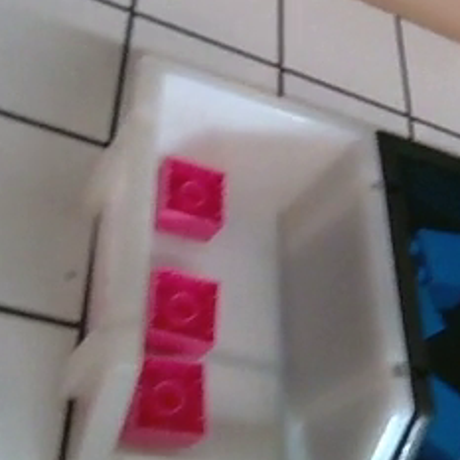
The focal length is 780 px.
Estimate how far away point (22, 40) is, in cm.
41.0
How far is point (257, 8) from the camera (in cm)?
51.4
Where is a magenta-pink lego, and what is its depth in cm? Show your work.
Pixel: (190, 190)
Endpoints: (189, 237), (193, 162)
Apparent size = √((193 - 189)² + (237 - 162)²) = 75 px
True size ≈ 3.7 cm
Distance = focal length · true size / apparent size = 780 · 3.7 / 75 = 38.5 cm
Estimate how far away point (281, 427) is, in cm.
36.0
